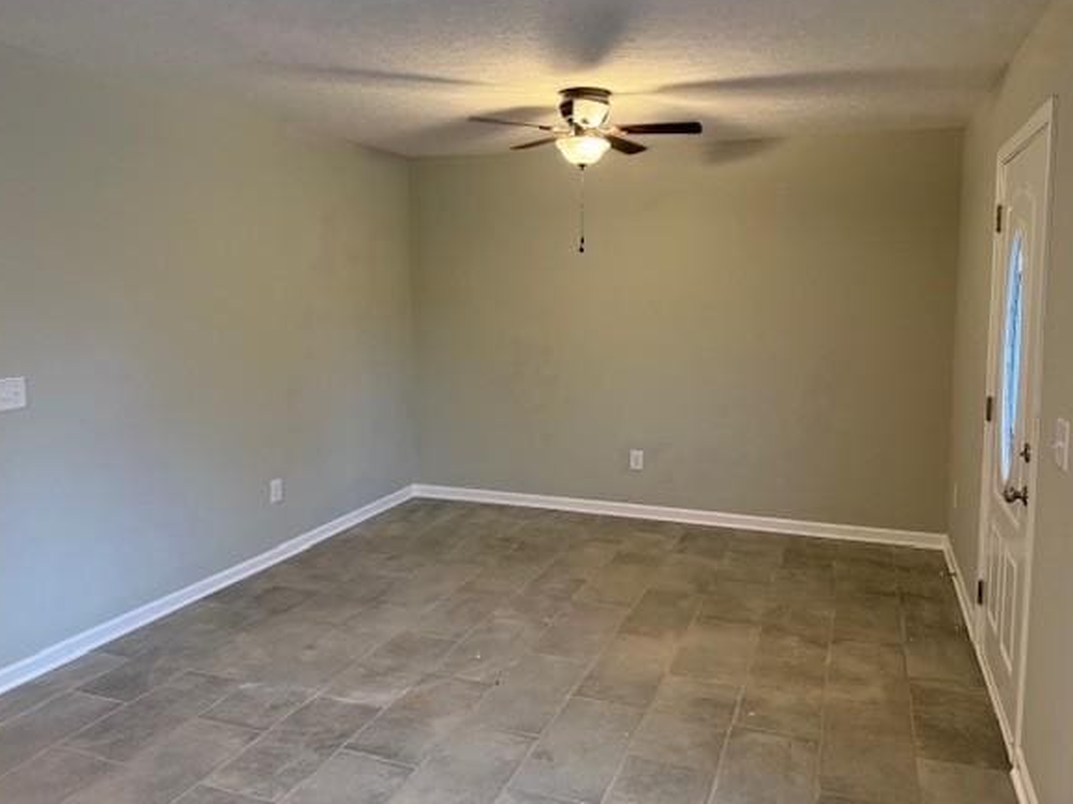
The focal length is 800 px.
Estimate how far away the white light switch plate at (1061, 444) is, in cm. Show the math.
Endpoints: (1062, 417), (1059, 469)
Physical size ≈ 13.5 cm
Size in pixels = √((1062 − 1059)² + (469 − 417)²) = 52 px
Distance = focal length × physical size ÷ size in pixels = 800 × 13.5 ÷ 52 = 207.7 cm
